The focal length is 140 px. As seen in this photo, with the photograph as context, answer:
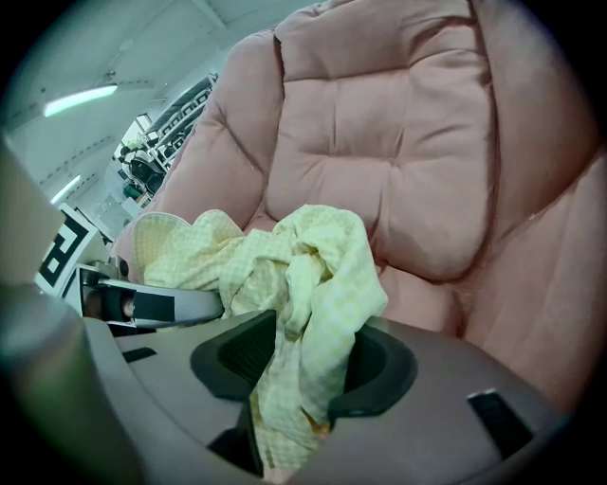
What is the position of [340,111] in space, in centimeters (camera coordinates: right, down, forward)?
(5.9, -19.3, 16.6)

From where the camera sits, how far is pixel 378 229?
16.6cm

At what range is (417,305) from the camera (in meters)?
0.128

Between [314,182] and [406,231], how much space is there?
0.152 metres

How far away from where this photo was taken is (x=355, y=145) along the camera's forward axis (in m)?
0.177

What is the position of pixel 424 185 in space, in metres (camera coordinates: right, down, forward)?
(0.127, -0.058, 0.116)

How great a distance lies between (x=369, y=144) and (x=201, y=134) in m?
0.306

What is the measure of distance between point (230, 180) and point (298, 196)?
0.132 metres

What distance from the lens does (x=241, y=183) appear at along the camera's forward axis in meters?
0.256

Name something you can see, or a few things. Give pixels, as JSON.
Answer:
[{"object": "cloth", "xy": [304, 276]}]

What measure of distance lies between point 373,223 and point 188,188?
30.2cm

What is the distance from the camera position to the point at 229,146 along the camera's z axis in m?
0.234

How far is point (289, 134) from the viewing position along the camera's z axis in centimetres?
22.3

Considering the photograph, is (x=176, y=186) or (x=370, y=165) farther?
(x=176, y=186)

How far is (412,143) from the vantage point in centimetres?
11.9

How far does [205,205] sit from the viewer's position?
0.223 m

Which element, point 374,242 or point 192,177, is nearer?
point 374,242
